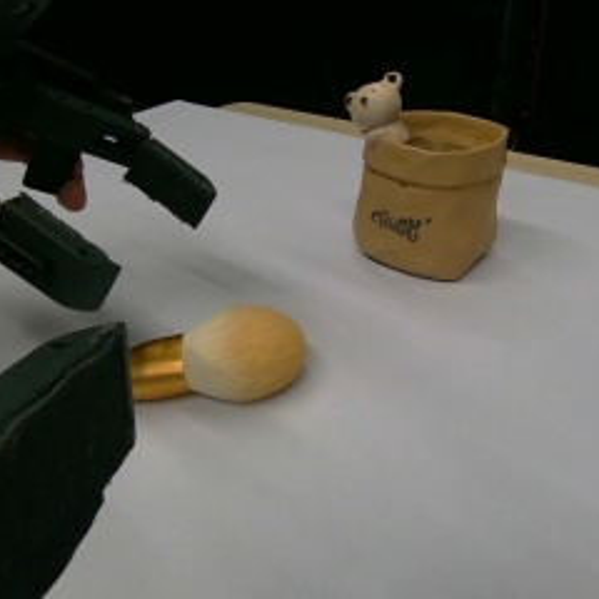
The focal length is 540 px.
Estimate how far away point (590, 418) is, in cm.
22.0
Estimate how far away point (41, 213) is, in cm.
17.7
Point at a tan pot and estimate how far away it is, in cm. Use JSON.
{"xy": [425, 218], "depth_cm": 29.0}
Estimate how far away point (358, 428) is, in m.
0.224
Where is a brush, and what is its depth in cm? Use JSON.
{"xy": [233, 360], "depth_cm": 22.6}
